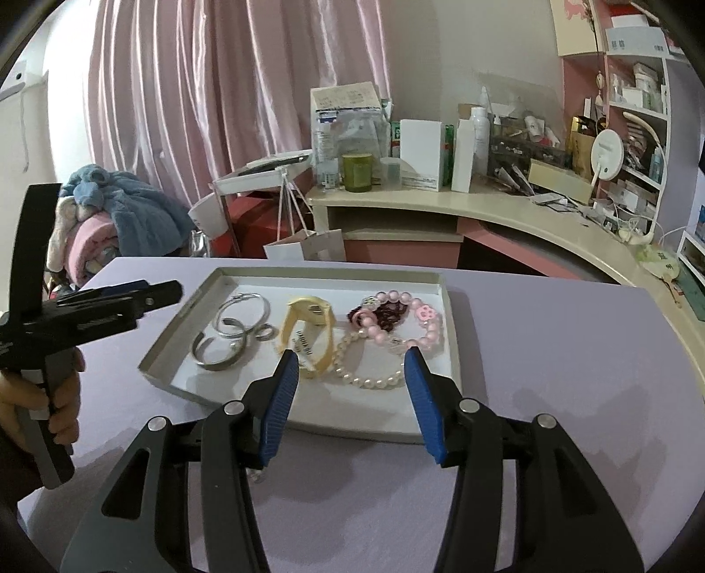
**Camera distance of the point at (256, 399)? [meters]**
0.079

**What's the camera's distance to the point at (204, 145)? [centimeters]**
85.7

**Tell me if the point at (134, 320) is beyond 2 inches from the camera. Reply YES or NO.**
YES

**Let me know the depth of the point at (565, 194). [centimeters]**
59.1

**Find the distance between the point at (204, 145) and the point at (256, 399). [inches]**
44.2

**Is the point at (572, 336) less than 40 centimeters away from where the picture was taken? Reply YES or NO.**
YES

